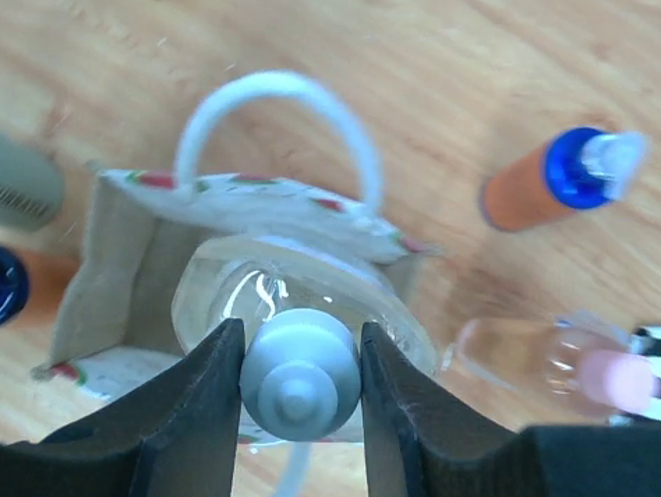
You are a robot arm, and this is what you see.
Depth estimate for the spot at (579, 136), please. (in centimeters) 35.7
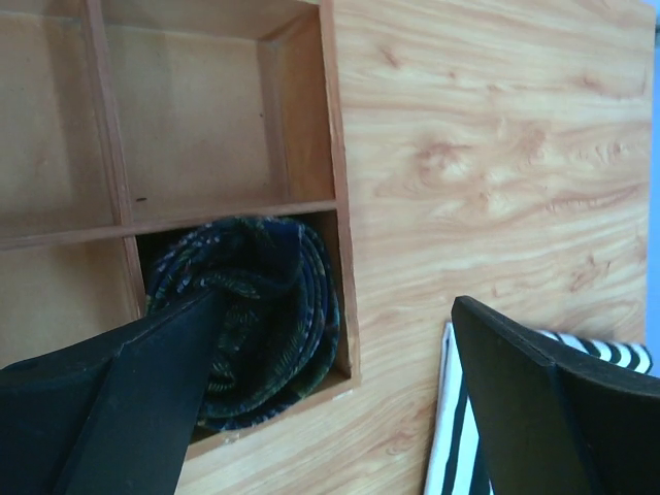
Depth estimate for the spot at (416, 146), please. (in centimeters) 26.4
